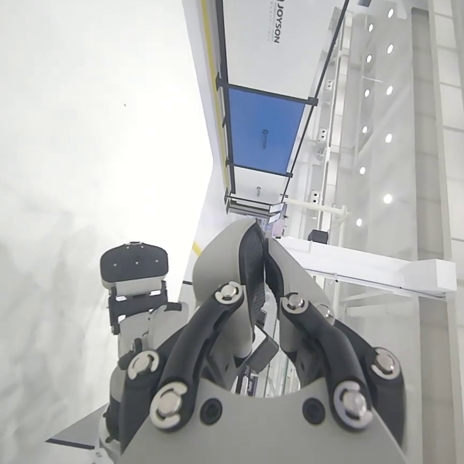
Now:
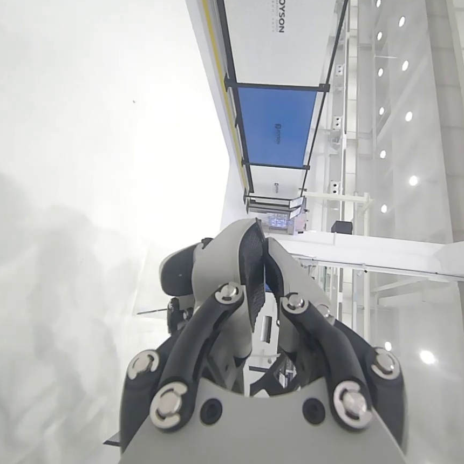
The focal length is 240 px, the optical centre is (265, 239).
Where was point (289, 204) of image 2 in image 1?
[269, 208]
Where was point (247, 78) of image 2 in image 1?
[239, 81]
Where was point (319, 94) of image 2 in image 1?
[307, 106]
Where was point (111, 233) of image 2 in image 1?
[90, 228]
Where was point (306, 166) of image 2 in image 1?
[289, 173]
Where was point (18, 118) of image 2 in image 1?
[16, 117]
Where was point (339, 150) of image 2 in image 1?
[322, 162]
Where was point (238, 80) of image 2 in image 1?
[230, 81]
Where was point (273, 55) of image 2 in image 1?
[267, 63]
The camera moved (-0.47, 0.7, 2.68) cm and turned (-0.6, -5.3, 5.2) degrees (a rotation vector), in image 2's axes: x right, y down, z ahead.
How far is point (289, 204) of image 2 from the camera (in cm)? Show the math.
Same point in image 1: (269, 208)
Lens distortion: small
Corrected for the turn = (269, 208) rotated by (0.6, 5.3, -5.2) degrees = (288, 204)
Disparity in x = 288 - 289 = -1 px, too small to triangulate
Estimated depth ≈ 417.1 cm
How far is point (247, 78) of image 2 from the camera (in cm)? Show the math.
Same point in image 1: (239, 81)
Lens distortion: small
Corrected for the turn = (239, 81) rotated by (0.6, 5.3, -5.2) degrees = (247, 81)
Disparity in y = 81 - 78 = 3 px, too small to triangulate
Estimated depth ≈ 248.2 cm
